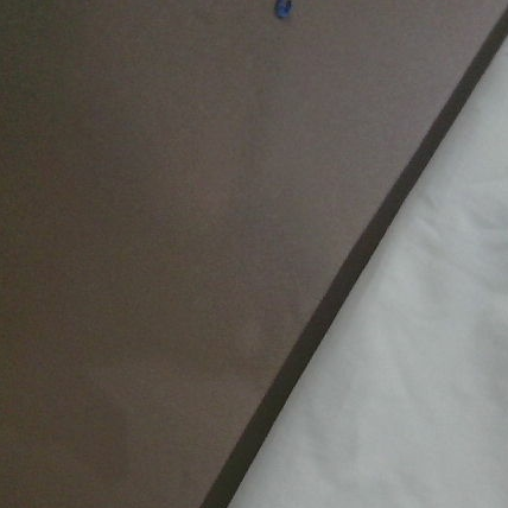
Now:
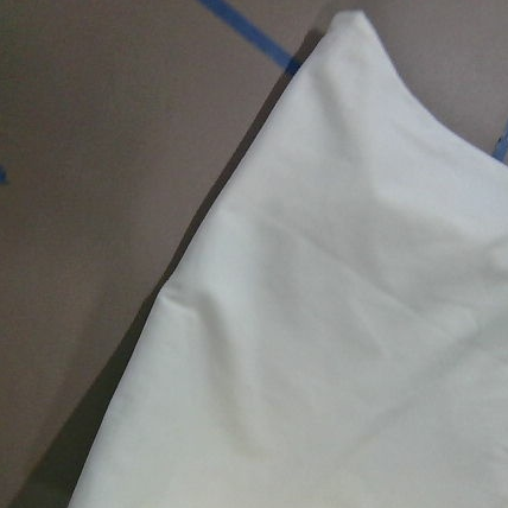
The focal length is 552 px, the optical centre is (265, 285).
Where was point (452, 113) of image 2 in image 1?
out of view
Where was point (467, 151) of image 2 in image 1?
out of view
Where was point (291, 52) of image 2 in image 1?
out of view
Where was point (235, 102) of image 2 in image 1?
out of view
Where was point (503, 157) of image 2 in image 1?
out of view
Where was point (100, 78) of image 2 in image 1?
out of view
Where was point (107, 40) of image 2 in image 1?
out of view
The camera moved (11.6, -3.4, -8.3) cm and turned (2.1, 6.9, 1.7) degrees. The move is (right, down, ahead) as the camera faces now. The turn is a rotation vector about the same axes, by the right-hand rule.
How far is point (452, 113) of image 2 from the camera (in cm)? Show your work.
Same point in image 1: out of view, so can't triangulate
Depth by eye ≈ 36.9 cm
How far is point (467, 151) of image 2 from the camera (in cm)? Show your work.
Same point in image 1: out of view, so can't triangulate
Depth by eye ≈ 36.8 cm
